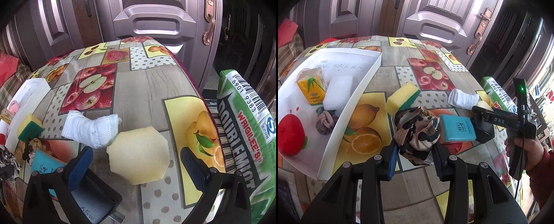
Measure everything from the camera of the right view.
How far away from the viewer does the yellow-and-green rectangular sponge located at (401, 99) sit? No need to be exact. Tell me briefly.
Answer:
It's about 6 inches away.
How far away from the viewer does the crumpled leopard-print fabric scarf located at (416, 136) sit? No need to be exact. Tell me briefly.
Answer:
It's about 4 inches away.
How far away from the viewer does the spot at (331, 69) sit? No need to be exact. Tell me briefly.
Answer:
It's about 8 inches away.
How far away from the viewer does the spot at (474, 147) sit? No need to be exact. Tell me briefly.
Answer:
It's about 8 inches away.
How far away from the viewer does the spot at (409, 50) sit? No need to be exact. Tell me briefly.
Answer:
It's about 15 inches away.
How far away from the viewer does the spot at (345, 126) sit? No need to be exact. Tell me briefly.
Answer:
It's about 6 inches away.
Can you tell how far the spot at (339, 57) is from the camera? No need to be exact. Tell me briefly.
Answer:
The spot at (339, 57) sits about 9 inches away.
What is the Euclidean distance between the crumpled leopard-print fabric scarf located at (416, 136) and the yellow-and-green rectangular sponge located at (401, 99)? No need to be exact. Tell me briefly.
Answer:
Close to 3 inches.
